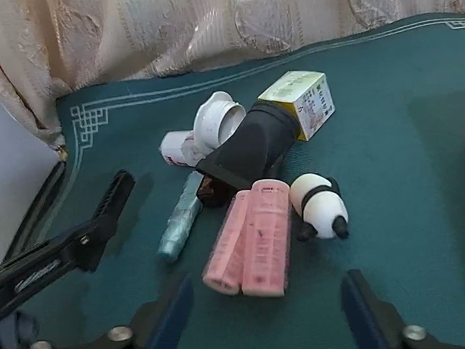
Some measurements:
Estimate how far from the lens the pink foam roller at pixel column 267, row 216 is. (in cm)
Approximately 17.5 centimeters
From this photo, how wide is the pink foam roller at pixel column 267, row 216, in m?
Approximately 0.026 meters
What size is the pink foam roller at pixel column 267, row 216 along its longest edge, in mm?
Approximately 72 millimeters
